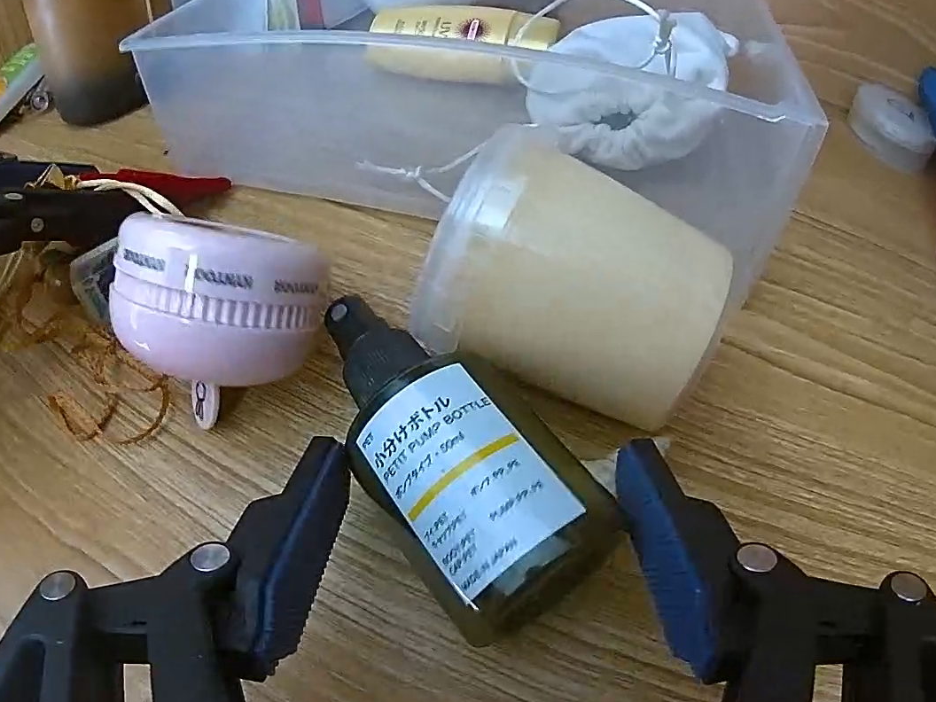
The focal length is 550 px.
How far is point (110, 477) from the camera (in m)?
0.13
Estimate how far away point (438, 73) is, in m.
0.15
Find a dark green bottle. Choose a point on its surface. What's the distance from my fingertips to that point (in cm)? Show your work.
Where the fingertips would meet: at (484, 466), depth: about 12.9 cm
Dark green bottle: at (499, 516), depth: about 9.1 cm
Ahead = object depth - fingertip depth = 9.1 - 12.9 = -3.8 cm
Right of the fingertips: about 0.2 cm
Down from the fingertips: about -0.1 cm
Distance = sqrt(ahead^2 + right^2 + down^2) = sqrt((-3.8)^2 + 0.2^2 + (-0.1)^2) = 3.8 cm
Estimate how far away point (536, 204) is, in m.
0.11
